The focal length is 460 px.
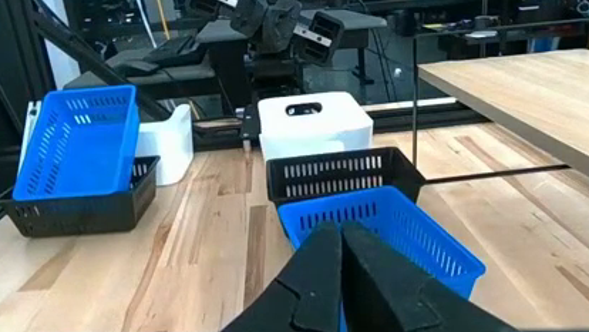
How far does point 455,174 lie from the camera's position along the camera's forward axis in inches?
23.77

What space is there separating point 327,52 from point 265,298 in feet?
1.78

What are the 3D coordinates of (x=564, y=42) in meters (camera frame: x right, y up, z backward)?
(1.477, 0.679, -2.497)

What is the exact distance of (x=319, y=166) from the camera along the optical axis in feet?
1.82

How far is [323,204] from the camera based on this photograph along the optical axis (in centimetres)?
42.9

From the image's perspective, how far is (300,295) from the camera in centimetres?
6.8

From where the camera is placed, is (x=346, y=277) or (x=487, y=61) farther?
(x=487, y=61)

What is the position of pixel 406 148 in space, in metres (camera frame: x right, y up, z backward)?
(0.171, 0.026, -0.707)

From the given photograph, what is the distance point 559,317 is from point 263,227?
0.963ft

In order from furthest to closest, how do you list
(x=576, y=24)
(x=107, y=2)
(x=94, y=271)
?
(x=107, y=2), (x=576, y=24), (x=94, y=271)

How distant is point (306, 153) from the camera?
21.80 inches

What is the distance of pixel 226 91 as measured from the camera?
3.830 feet

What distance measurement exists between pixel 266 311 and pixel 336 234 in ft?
0.11

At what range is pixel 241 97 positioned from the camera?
1.15 metres

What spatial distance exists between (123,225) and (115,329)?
17.3cm

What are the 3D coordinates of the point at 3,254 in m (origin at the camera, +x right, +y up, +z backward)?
(-0.319, -0.097, -0.505)

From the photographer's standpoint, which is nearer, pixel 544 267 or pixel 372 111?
pixel 544 267

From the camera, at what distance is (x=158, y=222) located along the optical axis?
1.787 ft

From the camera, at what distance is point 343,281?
87 mm

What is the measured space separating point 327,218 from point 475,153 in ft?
1.10

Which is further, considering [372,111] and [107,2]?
[107,2]

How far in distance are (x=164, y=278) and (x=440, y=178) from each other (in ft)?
1.18

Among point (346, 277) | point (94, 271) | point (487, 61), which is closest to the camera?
point (346, 277)
